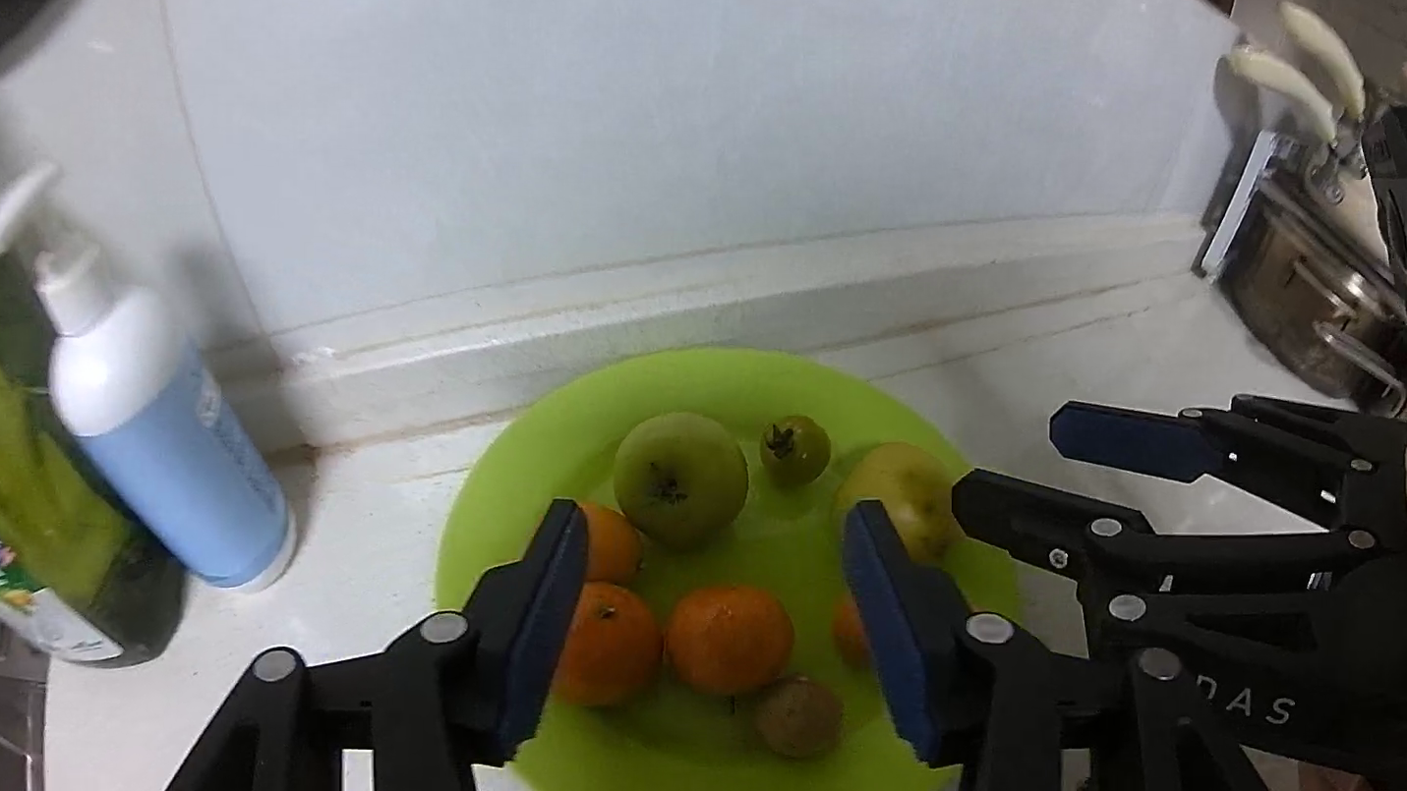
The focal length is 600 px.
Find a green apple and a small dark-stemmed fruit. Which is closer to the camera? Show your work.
Green apple: at (681, 480), depth ≈ 20.6 cm
Small dark-stemmed fruit: at (794, 450), depth ≈ 24.0 cm
Compare the depths: 20.6 < 24.0
Closer: green apple
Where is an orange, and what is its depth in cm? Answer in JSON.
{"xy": [729, 639], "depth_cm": 16.7}
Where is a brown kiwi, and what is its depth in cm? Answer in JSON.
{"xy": [797, 717], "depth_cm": 15.9}
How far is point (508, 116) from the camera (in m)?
0.204
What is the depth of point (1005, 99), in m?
0.274
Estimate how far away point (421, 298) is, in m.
0.240
